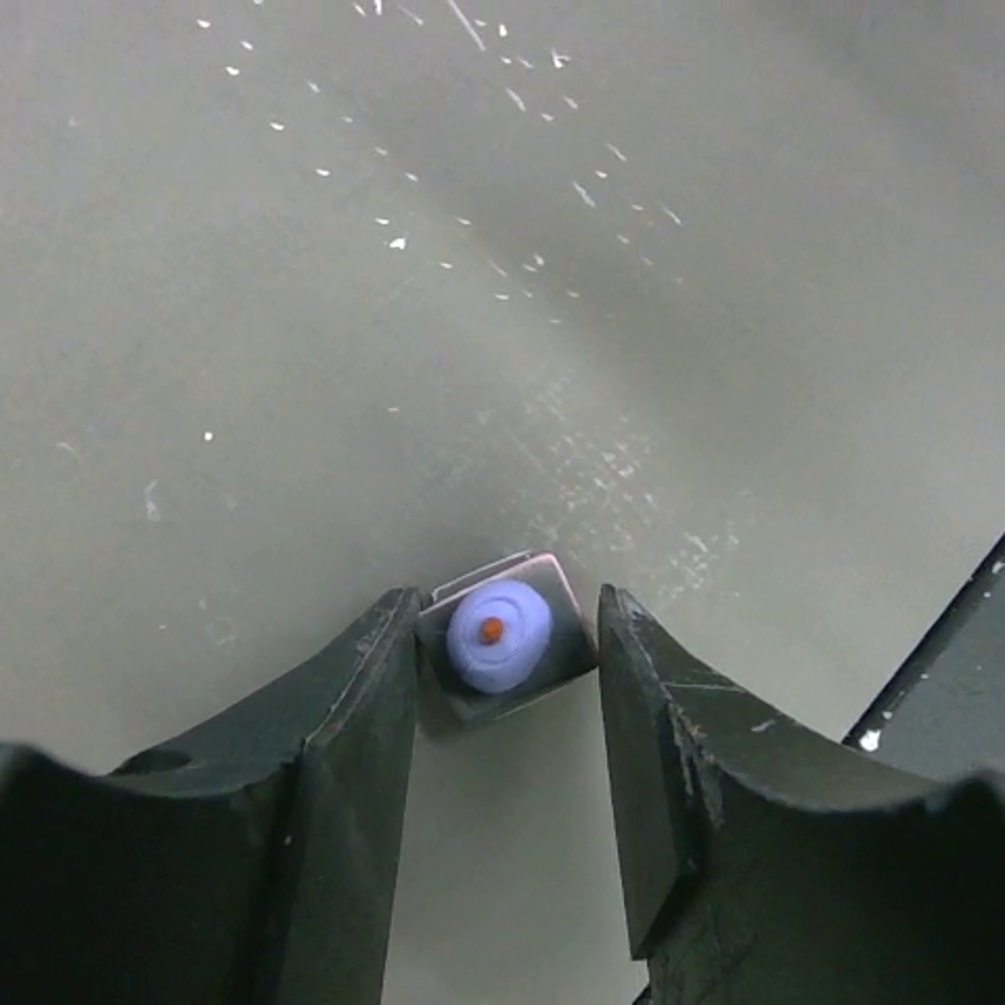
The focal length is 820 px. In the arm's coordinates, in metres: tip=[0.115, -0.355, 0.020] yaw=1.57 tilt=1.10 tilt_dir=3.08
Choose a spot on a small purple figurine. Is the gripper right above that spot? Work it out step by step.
Small purple figurine: pixel (501, 622)
Spot straight below the gripper: (505, 608)
Error right in the image ≈ -0.002 m
Error up in the image ≈ -0.003 m
Image right, in the arm's axes = (cos(yaw), sin(yaw)) = (cos(1.57), sin(1.57)) = (0.001, 1.000)
Image up, in the arm's axes = (-sin(yaw), cos(yaw)) = (-1.000, 0.001)
Move = error right × image right + error up × image up = -0.002 × (0.001, 1.000) + (-0.003) × (-1.000, 0.001) = (0.003, -0.002) m
New position = tip + move = (0.115, -0.355) + (0.003, -0.002) = (0.118, -0.357) m
Distance to move = √(0.003² + (-0.002)²) = 0.004 m
Lined up (within 0.02 m)? 0.004 < 0.02, so yes
